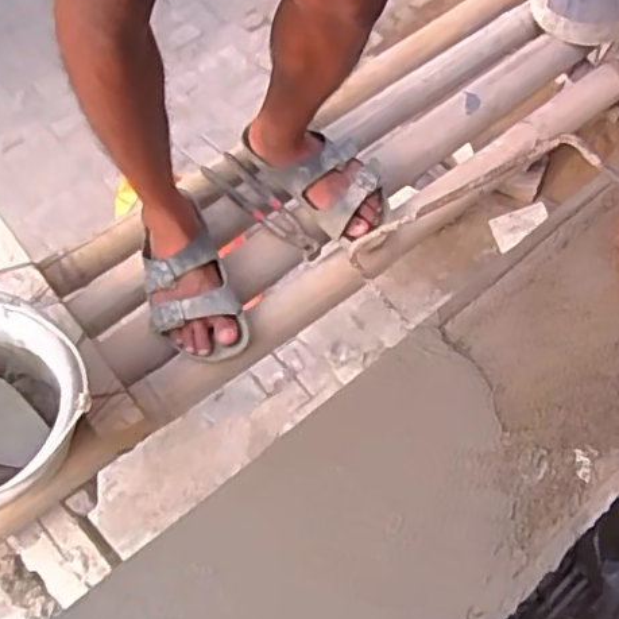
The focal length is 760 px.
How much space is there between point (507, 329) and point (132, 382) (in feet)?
1.997

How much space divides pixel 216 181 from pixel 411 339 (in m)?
0.695

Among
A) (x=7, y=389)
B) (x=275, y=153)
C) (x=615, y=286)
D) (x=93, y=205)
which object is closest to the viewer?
(x=615, y=286)

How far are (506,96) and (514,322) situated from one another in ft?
2.697

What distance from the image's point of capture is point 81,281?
1052 mm

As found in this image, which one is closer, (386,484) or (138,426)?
(386,484)

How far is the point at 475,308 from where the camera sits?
18.20 inches

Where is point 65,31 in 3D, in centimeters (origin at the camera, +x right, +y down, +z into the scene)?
(-22.2, -25.6, 73.5)

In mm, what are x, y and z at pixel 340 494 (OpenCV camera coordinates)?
(18, 100, 410)

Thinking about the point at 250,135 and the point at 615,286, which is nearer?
the point at 615,286

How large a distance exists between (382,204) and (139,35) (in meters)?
0.409

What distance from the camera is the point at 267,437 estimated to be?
2.529 m

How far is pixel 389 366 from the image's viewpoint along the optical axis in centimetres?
44.5

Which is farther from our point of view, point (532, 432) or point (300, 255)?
point (300, 255)

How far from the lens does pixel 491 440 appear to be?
41.9 cm

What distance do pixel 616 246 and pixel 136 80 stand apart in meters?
0.502

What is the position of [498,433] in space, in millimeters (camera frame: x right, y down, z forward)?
(107, 70, 421)

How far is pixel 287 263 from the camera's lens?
1.043 metres

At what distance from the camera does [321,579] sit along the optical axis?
38.8 cm

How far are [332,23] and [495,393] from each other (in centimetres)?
41.1

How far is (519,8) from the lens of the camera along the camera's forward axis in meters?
1.211

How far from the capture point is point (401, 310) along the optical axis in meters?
2.589

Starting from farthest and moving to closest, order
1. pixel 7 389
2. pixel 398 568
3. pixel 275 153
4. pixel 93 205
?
1. pixel 93 205
2. pixel 275 153
3. pixel 7 389
4. pixel 398 568
